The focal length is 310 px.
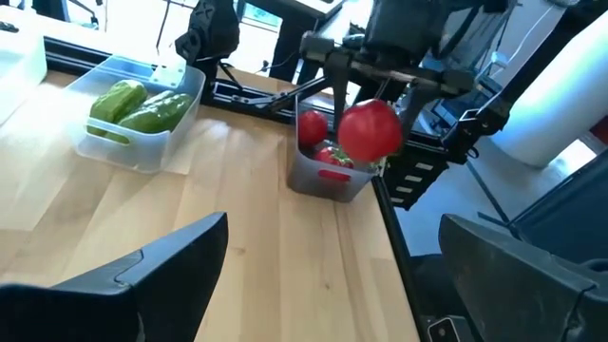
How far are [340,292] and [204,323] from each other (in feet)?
0.576

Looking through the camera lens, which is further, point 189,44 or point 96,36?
point 96,36

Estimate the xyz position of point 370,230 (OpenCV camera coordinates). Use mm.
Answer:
(107, 93, 511)

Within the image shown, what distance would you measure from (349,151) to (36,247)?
35.0cm

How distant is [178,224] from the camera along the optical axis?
0.400 meters

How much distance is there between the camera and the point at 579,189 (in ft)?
5.455

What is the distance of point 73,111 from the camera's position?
38.4cm

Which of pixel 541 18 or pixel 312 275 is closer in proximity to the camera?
pixel 312 275

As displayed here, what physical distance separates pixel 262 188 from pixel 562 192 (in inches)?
77.59

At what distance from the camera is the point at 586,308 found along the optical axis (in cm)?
5.7

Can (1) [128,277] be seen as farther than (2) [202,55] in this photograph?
No

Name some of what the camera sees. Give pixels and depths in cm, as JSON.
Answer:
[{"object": "grey translucent basket", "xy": [327, 176], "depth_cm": 48.0}]

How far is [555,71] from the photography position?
7.821 ft

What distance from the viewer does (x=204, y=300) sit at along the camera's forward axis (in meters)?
0.091

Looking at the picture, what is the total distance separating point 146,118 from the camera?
0.413 meters

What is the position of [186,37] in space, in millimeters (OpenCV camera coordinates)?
(-205, -234, 524)

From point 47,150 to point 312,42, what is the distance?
38.2 centimetres

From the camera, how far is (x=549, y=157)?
2660 mm
